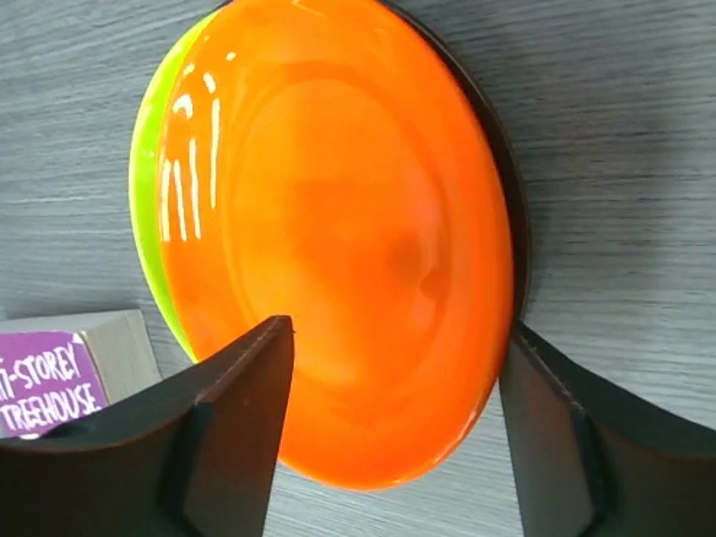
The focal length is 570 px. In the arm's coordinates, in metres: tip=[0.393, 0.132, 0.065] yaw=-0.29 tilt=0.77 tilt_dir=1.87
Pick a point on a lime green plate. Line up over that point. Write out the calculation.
Lime green plate: pixel (145, 141)
Spot straight below the gripper: (420, 309)
Error right in the picture ≈ -0.108 m
Error up in the picture ≈ 0.044 m
Picture right, in the arm's axes = (cos(yaw), sin(yaw)) = (cos(-0.29), sin(-0.29)) = (0.958, -0.286)
Picture up, in the arm's axes = (-sin(yaw), cos(yaw)) = (0.286, 0.958)
Move = error right × picture right + error up × picture up = -0.108 × (0.958, -0.286) + 0.044 × (0.286, 0.958) = (-0.091, 0.073) m
New position = tip + move = (0.393, 0.132) + (-0.091, 0.073) = (0.302, 0.205) m
Distance to move = √((-0.091)² + 0.073²) = 0.117 m
Lined up before moving (within 0.02 m)? 0.117 ≥ 0.02, so no
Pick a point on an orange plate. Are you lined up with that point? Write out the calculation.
Orange plate: pixel (331, 196)
Spot straight below the gripper: (420, 309)
Error right in the picture ≈ -0.032 m
Error up in the picture ≈ 0.030 m
Picture right, in the arm's axes = (cos(yaw), sin(yaw)) = (cos(-0.29), sin(-0.29)) = (0.958, -0.286)
Picture up, in the arm's axes = (-sin(yaw), cos(yaw)) = (0.286, 0.958)
Move = error right × picture right + error up × picture up = -0.032 × (0.958, -0.286) + 0.030 × (0.286, 0.958) = (-0.022, 0.038) m
New position = tip + move = (0.393, 0.132) + (-0.022, 0.038) = (0.371, 0.170) m
Distance to move = √((-0.022)² + 0.038²) = 0.044 m
Lined up (within 0.02 m)? 0.044 ≥ 0.02, so no
